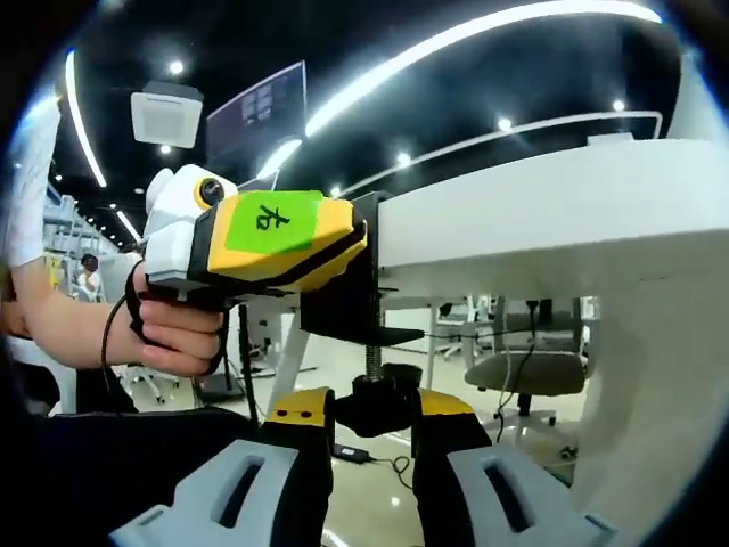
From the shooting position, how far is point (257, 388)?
1582 mm

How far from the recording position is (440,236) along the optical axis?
0.071m

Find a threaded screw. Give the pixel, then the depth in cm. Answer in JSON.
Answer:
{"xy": [373, 359], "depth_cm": 10.8}

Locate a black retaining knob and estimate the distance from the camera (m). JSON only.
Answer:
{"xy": [382, 401], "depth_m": 0.098}

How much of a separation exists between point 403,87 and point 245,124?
2.203 meters

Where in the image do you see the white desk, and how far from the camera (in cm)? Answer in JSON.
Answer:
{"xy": [535, 205], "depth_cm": 5.0}

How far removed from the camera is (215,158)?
0.840 m

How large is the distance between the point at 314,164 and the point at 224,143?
307.1 centimetres

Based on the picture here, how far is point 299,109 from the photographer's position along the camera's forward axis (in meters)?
0.684

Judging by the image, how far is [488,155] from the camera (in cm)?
311.2

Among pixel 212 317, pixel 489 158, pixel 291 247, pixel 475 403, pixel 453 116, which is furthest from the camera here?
pixel 489 158

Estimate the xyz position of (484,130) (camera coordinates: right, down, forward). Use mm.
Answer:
(1463, -1948, 2580)

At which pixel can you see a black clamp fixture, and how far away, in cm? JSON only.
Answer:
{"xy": [342, 313], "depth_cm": 9.3}

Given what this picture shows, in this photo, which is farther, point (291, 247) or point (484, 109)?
point (484, 109)

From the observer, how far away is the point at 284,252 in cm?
6.5

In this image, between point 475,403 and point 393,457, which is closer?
point 393,457

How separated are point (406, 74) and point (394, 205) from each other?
2.838 m

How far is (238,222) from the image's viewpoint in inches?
2.54

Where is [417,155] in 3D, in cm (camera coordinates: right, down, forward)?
(63.3, -182.4, 332.2)

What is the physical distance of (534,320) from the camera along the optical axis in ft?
1.692

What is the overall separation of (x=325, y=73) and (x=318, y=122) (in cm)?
59.0
